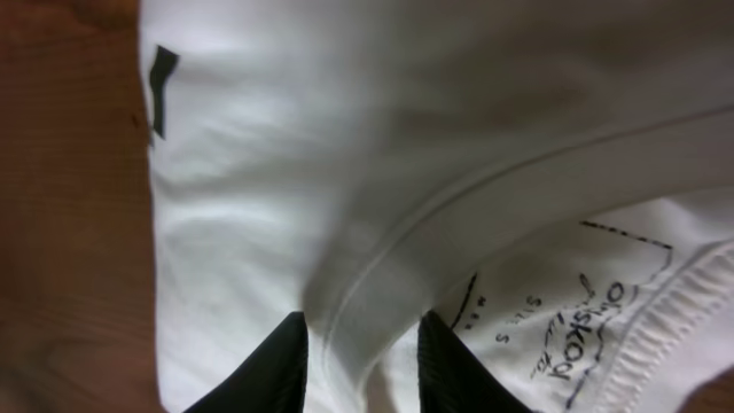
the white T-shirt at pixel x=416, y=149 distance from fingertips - 5.1 centimeters.
